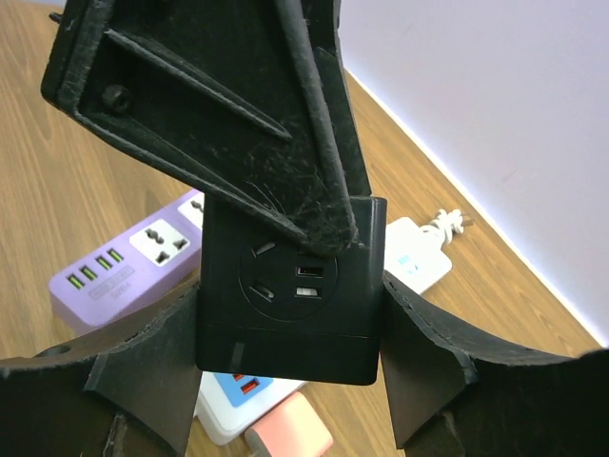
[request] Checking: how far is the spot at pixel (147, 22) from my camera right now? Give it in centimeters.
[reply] 9.3 centimeters
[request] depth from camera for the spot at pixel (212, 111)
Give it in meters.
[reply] 0.100 meters
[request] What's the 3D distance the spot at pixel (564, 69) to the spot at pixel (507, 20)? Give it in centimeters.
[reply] 10.8 centimeters
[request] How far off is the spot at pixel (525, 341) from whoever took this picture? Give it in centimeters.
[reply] 42.6 centimeters
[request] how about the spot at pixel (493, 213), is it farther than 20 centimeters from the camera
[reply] Yes
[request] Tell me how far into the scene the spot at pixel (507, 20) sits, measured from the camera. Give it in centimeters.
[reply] 51.6 centimeters
